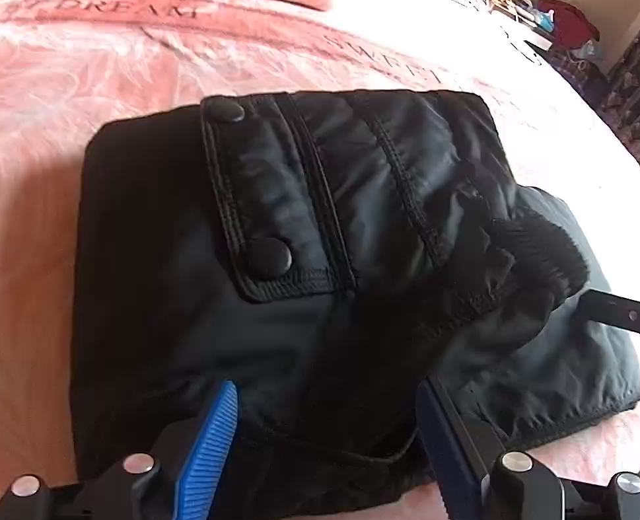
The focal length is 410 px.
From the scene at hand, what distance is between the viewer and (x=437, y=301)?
165mm

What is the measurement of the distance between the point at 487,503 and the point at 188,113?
20.3 centimetres

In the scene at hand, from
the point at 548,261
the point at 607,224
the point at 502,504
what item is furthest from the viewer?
the point at 607,224

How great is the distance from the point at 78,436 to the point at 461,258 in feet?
0.601

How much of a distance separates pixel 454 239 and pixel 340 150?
0.228ft

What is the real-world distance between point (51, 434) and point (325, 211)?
170 millimetres

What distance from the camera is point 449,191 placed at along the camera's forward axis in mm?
199

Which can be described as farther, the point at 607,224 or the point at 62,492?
the point at 607,224

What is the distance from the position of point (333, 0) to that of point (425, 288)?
23.15 inches

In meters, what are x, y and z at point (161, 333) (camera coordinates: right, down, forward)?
(-0.061, 0.028, 0.145)

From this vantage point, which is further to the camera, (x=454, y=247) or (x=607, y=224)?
(x=607, y=224)

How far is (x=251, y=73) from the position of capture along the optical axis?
38.3 centimetres

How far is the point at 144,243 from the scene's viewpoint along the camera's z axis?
162 millimetres

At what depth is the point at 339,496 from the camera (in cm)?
15.5

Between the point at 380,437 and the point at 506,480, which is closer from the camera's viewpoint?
the point at 506,480

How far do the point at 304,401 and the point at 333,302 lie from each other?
0.043 m

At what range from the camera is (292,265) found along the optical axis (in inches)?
6.51

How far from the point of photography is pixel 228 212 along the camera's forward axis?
0.549ft

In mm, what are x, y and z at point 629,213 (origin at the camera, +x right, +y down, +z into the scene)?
(540, -89, 555)

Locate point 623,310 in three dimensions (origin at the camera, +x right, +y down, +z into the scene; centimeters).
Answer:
(17.7, 2.7, 18.8)

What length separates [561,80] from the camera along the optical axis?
3.119 ft

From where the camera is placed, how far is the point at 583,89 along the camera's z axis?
6.922 feet

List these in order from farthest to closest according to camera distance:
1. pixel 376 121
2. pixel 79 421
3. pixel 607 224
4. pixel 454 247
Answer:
1. pixel 607 224
2. pixel 376 121
3. pixel 454 247
4. pixel 79 421
